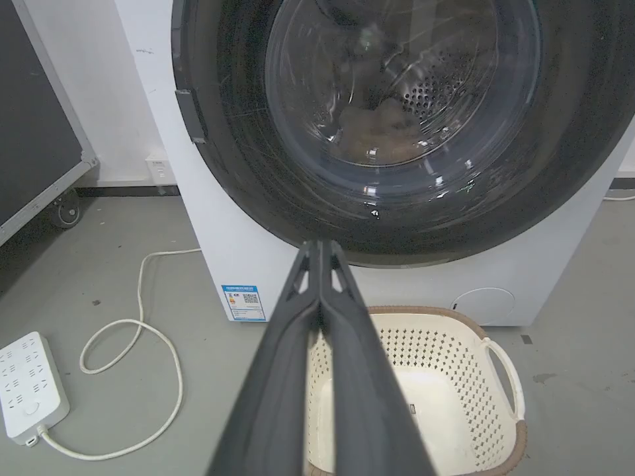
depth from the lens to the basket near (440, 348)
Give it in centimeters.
56 centimeters
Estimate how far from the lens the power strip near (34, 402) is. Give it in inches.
23 inches
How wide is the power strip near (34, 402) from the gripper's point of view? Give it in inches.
4 inches
